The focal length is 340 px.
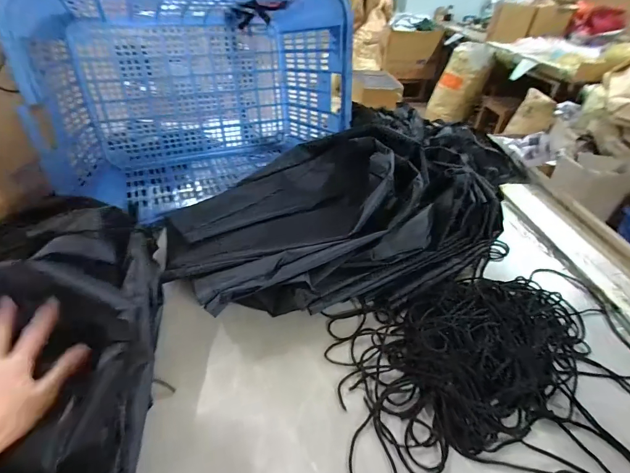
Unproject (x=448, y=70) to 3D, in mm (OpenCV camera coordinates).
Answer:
(966, -1206, 2495)

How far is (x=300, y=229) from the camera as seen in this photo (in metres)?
0.592

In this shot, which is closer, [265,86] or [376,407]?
[376,407]

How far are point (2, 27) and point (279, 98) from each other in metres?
0.584

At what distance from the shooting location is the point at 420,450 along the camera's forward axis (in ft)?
1.300

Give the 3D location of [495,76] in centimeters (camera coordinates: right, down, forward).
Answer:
(125.9, -111.5, 239.7)

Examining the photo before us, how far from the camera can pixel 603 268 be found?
0.631 meters

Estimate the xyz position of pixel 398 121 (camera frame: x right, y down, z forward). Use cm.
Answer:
(24.4, -33.5, 100.7)

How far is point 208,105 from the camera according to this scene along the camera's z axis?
2.924 ft

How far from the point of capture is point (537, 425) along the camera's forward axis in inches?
16.62

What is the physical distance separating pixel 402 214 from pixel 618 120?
4.891 ft

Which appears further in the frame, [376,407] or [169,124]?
[169,124]

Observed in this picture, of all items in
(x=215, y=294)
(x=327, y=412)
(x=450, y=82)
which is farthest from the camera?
(x=450, y=82)

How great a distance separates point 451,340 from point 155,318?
16.07 inches

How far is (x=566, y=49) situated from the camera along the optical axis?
2.154m

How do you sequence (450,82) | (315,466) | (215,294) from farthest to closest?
(450,82), (215,294), (315,466)

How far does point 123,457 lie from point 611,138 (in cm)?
197.9

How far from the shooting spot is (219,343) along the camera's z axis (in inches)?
19.47

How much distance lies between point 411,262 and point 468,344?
0.155 m

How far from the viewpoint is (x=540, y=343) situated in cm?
49.9

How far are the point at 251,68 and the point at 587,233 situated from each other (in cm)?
86.5

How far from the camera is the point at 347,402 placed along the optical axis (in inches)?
17.22

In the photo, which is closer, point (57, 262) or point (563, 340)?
point (57, 262)
